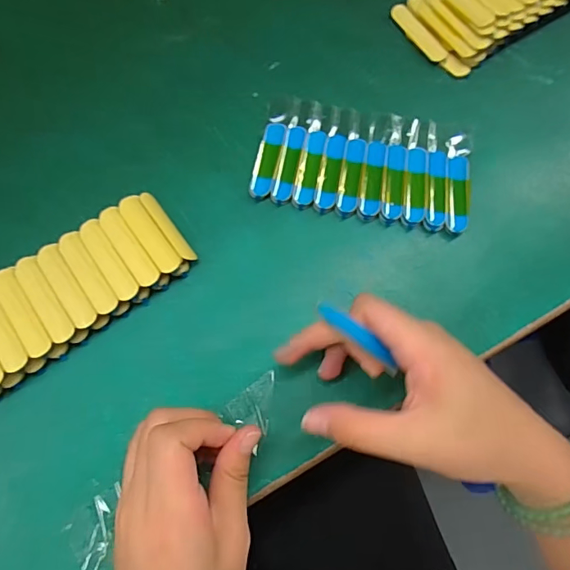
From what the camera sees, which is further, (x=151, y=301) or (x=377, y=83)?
(x=377, y=83)

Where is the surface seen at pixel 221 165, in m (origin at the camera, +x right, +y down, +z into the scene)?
(-0.047, -0.088, 0.343)

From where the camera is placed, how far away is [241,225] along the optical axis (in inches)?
12.92

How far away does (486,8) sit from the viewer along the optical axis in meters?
0.356

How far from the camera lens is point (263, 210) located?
332 mm

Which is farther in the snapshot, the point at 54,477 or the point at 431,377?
the point at 54,477

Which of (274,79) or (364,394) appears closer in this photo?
(364,394)

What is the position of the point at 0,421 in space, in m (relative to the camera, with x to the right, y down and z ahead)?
(-0.176, 0.084, 0.288)

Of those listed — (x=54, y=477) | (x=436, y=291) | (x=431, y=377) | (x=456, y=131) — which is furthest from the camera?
(x=456, y=131)

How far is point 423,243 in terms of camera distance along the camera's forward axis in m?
0.330

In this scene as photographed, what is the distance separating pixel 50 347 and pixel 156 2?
301mm

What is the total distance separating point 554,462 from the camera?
233 mm

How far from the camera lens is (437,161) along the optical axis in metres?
0.341

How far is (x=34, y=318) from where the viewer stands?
29.0 cm

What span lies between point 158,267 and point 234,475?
0.137m

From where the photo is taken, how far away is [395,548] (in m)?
0.452

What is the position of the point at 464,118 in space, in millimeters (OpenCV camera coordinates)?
(137, -127, 356)

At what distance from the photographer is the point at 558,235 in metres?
0.331

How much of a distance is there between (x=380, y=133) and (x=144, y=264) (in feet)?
0.645

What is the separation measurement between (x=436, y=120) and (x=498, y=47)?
0.088 m

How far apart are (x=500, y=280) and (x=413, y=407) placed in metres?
0.140

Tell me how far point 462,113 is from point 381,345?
22.1cm

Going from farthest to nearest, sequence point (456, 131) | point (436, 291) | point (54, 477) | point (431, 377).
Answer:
point (456, 131) > point (436, 291) > point (54, 477) > point (431, 377)
